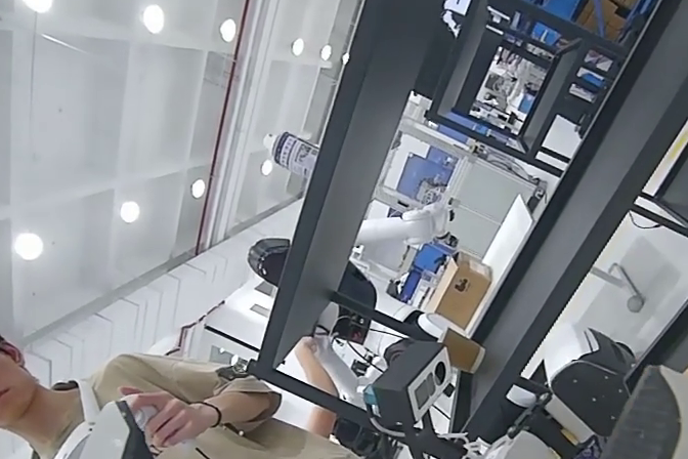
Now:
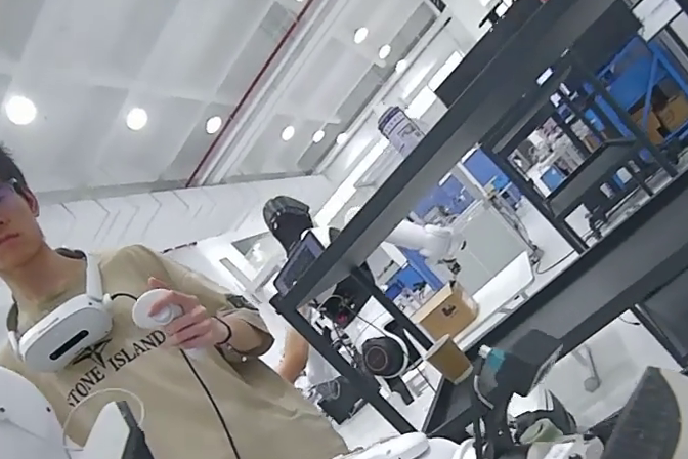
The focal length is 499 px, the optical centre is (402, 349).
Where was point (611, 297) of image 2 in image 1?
[584, 238]
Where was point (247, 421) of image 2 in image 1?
out of view
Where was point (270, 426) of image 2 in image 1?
out of view
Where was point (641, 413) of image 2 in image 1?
on the gripper
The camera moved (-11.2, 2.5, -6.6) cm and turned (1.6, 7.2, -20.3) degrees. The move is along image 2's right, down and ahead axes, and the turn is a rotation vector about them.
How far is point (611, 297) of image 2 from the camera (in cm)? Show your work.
Match in image 1: (584, 238)
Lens distortion: small
Without the rotation = (584, 238) rotated by (-1.6, -7.2, 20.3) degrees = (540, 313)
Shift in x = 540 − 611 = -71 px
Pixels from centre = 540 − 402 = 138 px
Depth = (focal length × move right − pixels from centre × move ahead) ÷ shift = (499 × (-11.2) − 138 × (-6.6)) ÷ (-71) = (-5588.8 − (-910.8)) ÷ (-71) = -4678 ÷ (-71) = 65.9 cm
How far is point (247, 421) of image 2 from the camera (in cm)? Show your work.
Match in image 1: out of view, so can't triangulate
Estimated depth ≈ 85.9 cm
